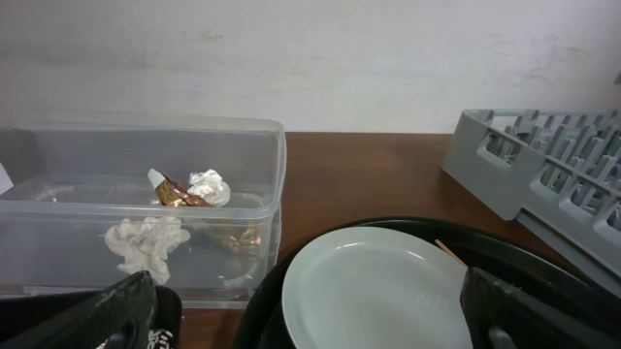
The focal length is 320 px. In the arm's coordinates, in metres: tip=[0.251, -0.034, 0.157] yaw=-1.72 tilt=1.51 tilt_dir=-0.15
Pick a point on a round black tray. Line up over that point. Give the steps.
Round black tray: at (564, 290)
Where the gripper would land: below the image
Gap right in the image ≈ 0.274 m
Gap up in the image ≈ 0.154 m
Image right, in the arm's axes = (cos(yaw), sin(yaw)) = (cos(-1.72), sin(-1.72)) = (-0.149, -0.989)
Image up, in the arm's axes = (-sin(yaw), cos(yaw)) = (0.989, -0.149)
Move = gap right × image right + gap up × image up = 0.274 × (-0.149, -0.989) + 0.154 × (0.989, -0.149) = (0.111, -0.294) m
New position = tip + move = (0.251, -0.034) + (0.111, -0.294) = (0.362, -0.328) m
Distance to move = √(0.111² + (-0.294)²) = 0.314 m
Already lined up (within 0.02 m)? 0.314 ≥ 0.02, so no
